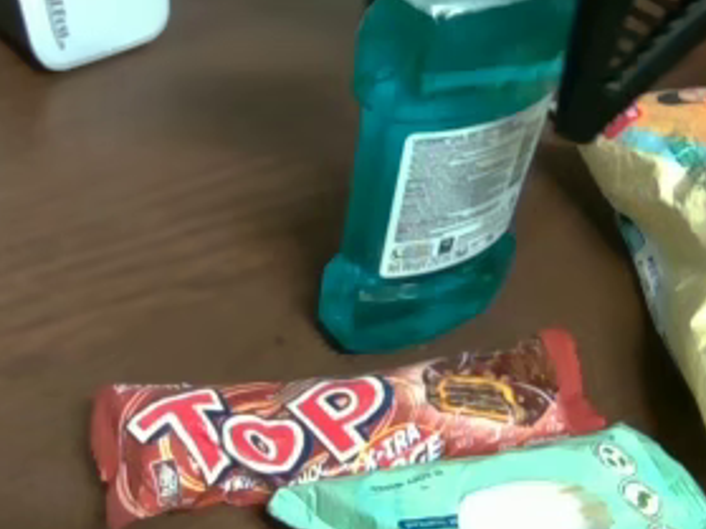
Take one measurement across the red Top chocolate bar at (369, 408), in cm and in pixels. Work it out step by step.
True size ≈ 16.9 cm
Opposite edges: (96, 461), (578, 368)
Apparent size = √((578 - 96)² + (461 - 368)²) = 491 px
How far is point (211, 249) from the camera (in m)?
0.350
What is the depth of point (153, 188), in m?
0.378
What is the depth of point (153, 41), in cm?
47.0
